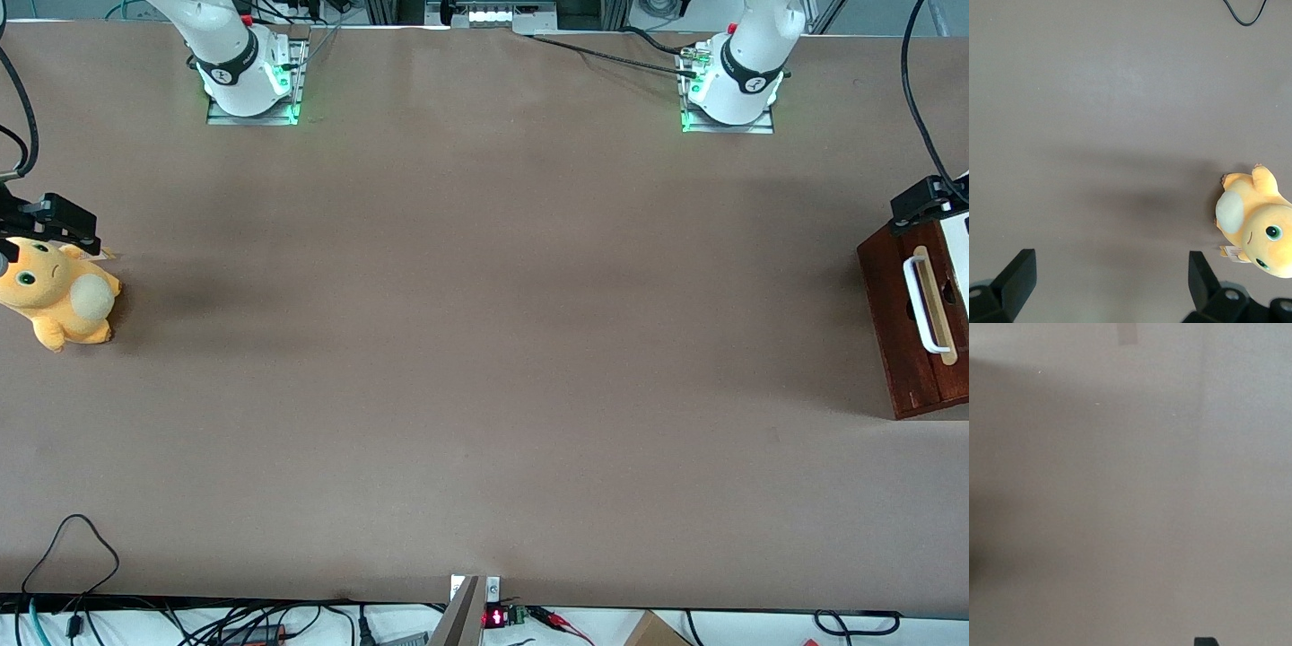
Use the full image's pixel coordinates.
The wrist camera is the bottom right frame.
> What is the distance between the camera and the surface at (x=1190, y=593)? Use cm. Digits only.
58.8
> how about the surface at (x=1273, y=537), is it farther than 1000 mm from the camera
no
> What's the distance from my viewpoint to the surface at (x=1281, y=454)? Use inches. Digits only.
22.1
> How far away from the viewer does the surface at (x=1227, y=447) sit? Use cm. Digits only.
55.7
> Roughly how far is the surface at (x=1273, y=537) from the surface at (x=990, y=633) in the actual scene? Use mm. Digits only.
405
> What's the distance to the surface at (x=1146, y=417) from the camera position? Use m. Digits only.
0.545
